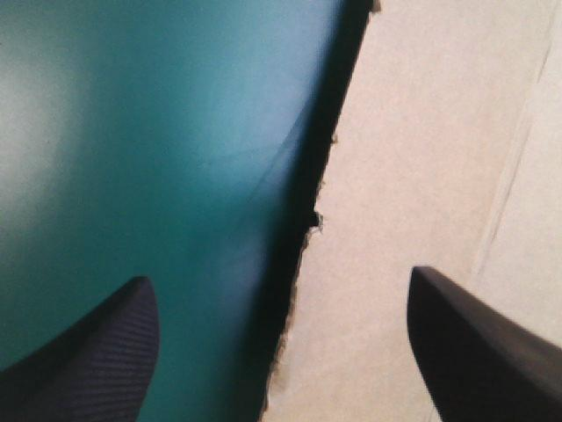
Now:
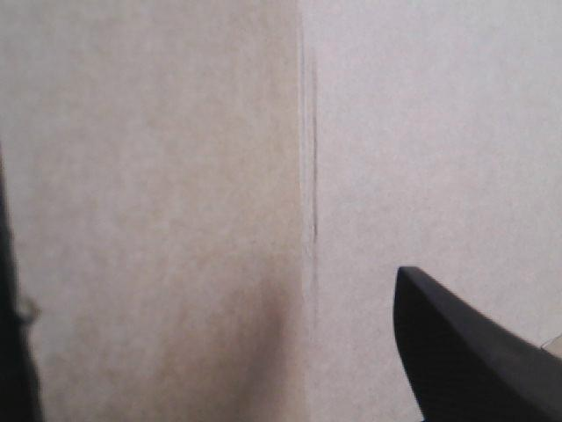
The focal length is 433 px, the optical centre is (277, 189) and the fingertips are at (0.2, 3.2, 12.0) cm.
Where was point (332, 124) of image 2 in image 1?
[529, 168]
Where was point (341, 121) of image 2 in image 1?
[535, 169]
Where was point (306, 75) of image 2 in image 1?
[522, 131]
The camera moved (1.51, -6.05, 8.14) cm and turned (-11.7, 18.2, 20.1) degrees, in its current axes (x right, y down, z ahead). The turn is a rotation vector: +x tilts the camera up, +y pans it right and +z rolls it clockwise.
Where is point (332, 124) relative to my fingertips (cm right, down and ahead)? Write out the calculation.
Match in image 1: (529, 168)
Lens distortion: small
With the camera's turn undone = (529, 168) rotated by (11.7, -18.2, -20.1) degrees = (343, 28)
Disparity in y = 28 - 124 = -96 px
Pixels from centre = 28 - 189 = -161 px
Depth = (focal length · move down - pixels from centre · move ahead) / disparity = (433 · (-6.05) - (-161) · 8.14) / (-96) = (-2619.65 - (-1310.54)) / (-96) = -1309.11 / (-96) = 13.6 cm
Right of the camera = (x - centre x) · depth / focal length = (332 - 277) · 13.6 / 433 = 1.7 cm
Down from the camera = (y - centre y) · depth / focal length = (124 - 189) · 13.6 / 433 = -2.0 cm
From the fingertips = (right, down, depth) - fingertips = (1.7, -2.0, 13.6) - (0.2, 3.2, 12.0) = (1.5, -5.2, 1.6) cm
If I closed now, would that point be between the fingertips? no
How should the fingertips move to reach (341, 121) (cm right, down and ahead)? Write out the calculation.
Match in image 1: (535, 169)
Lens distortion: small
With the camera's turn undone = (535, 169) rotated by (11.7, -18.2, -20.1) degrees = (348, 28)
Disparity in y = 28 - 121 = -93 px
Pixels from centre = 28 - 189 = -161 px
Depth = (focal length · move down - pixels from centre · move ahead) / disparity = (433 · (-6.05) - (-161) · 8.14) / (-93) = (-2619.65 - (-1310.54)) / (-93) = -1309.11 / (-93) = 14.1 cm
Right of the camera = (x - centre x) · depth / focal length = (341 - 277) · 14.1 / 433 = 2.1 cm
Down from the camera = (y - centre y) · depth / focal length = (121 - 189) · 14.1 / 433 = -2.2 cm
From the fingertips = (right, down, depth) - fingertips = (2.1, -2.2, 14.1) - (0.2, 3.2, 12.0) = (1.9, -5.4, 2.1) cm
If I closed now, would that point be between the fingertips? no
